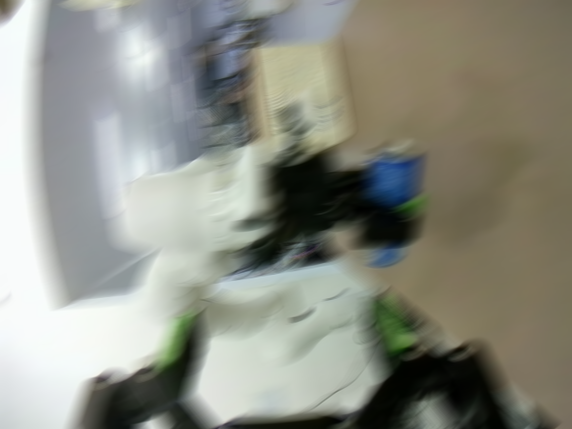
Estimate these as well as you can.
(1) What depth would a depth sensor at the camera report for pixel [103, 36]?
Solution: about 2722 millimeters
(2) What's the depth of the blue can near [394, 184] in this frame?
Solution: about 310 millimeters
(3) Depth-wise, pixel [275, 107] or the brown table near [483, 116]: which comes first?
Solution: the brown table near [483, 116]
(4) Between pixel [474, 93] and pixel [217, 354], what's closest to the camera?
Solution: pixel [474, 93]
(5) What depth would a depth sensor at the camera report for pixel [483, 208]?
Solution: about 310 millimeters
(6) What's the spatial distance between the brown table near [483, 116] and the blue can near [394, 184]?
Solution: about 126 millimeters
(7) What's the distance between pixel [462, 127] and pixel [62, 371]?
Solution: about 2840 millimeters
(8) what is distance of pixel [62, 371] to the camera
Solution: about 1884 millimeters
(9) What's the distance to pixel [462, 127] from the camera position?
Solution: about 321 millimeters
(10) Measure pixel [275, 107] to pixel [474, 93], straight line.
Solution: about 479 millimeters
